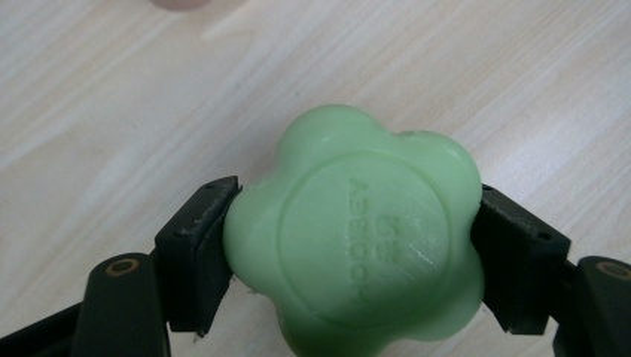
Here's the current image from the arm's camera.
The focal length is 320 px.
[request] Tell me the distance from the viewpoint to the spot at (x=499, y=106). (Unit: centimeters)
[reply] 13.7 centimeters
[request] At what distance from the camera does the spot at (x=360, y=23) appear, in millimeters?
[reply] 138 millimeters
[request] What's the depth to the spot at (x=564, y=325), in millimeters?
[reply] 66 millimeters
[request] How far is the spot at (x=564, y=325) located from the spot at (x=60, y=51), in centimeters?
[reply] 19.7 centimeters
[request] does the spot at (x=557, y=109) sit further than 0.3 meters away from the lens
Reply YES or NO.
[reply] NO
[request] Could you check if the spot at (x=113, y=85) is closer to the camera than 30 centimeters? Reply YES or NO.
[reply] YES
